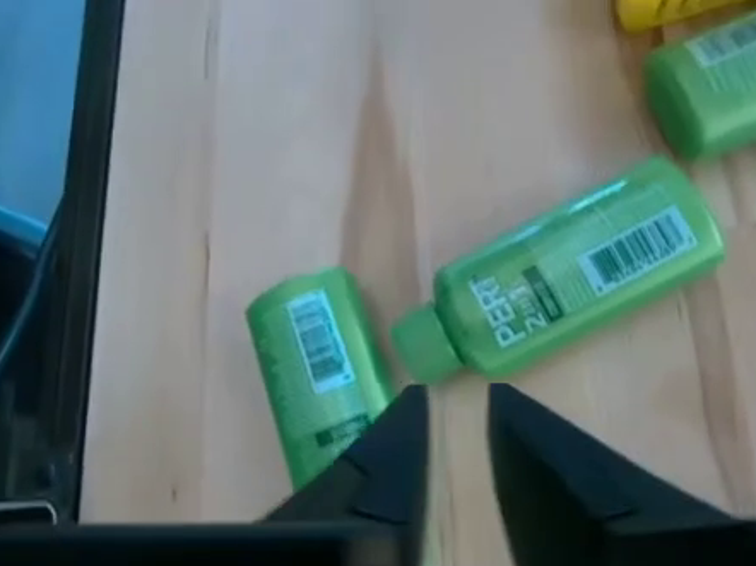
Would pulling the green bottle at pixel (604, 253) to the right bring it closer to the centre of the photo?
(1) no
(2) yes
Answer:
(1)
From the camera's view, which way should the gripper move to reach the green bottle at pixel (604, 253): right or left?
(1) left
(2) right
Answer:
(2)
